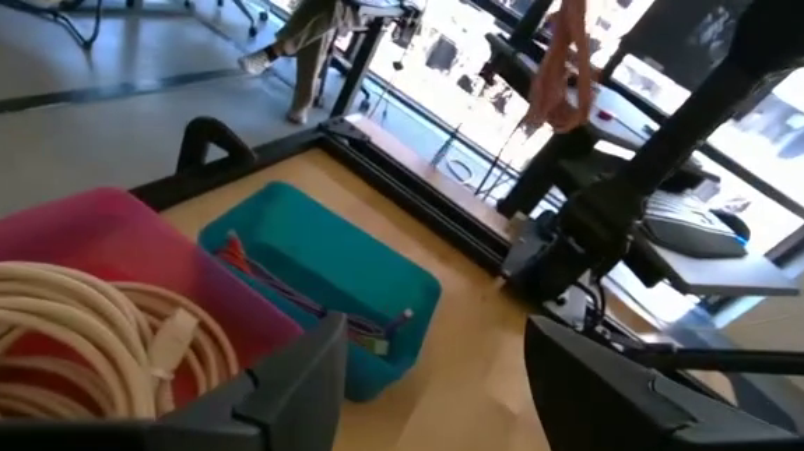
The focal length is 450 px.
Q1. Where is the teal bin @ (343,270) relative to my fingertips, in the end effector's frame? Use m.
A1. Left by 0.060 meters, then down by 0.110 meters, then forward by 0.318 meters.

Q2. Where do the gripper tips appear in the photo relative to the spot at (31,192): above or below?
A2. Below.

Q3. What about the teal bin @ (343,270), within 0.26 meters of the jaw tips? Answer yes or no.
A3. No.

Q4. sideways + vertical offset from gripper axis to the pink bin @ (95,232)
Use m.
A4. Left by 0.221 meters, then down by 0.037 meters.

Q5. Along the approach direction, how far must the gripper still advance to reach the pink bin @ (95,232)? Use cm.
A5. Approx. 20.7 centimeters.

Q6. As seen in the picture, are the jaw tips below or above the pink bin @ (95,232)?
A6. Below.

